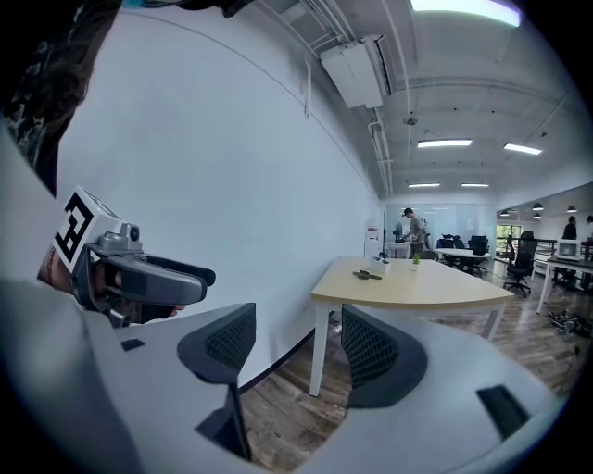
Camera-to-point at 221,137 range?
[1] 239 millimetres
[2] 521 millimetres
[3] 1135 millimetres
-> [2] 521 millimetres
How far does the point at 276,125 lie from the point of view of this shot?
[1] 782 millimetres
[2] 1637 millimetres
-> [1] 782 millimetres
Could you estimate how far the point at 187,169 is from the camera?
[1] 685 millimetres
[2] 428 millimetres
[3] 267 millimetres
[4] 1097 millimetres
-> [2] 428 millimetres
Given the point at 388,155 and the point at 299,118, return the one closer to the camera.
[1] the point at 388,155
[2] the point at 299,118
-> [2] the point at 299,118
